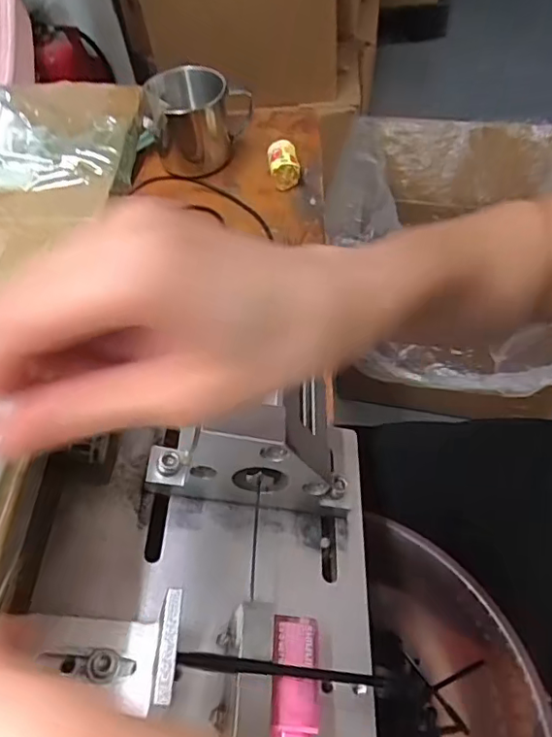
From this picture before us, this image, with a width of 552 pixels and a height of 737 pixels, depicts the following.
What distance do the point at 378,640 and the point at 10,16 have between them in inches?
24.95

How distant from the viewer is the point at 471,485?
1.656ft

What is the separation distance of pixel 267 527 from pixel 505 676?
0.307m

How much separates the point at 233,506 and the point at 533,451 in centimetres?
32.2

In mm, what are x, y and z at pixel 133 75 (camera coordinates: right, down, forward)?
(-451, -926, 1754)

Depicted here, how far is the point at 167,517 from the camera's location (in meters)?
0.276

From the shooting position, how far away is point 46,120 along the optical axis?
0.982 feet

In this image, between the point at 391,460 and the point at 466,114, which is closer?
the point at 391,460

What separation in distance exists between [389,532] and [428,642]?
0.120m

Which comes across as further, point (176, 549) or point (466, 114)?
point (466, 114)

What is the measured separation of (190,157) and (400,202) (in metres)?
0.712

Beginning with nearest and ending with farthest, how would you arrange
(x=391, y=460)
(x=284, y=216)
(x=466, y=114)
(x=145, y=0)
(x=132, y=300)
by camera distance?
(x=132, y=300) → (x=284, y=216) → (x=391, y=460) → (x=145, y=0) → (x=466, y=114)

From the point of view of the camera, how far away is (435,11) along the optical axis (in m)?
2.106

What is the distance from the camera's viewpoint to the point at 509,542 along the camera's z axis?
1.582 ft

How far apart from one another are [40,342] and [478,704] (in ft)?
1.636

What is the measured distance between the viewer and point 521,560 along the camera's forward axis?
18.73 inches

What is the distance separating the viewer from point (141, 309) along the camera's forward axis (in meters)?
0.140

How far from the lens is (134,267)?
13.6cm

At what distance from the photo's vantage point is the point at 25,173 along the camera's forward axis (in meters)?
0.283

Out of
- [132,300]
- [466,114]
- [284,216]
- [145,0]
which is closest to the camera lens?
[132,300]

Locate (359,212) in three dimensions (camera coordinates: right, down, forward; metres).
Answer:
(0.133, -0.250, 0.888)

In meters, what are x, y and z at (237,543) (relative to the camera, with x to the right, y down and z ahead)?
(-0.019, 0.088, 0.278)

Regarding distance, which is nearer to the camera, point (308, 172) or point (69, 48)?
point (308, 172)
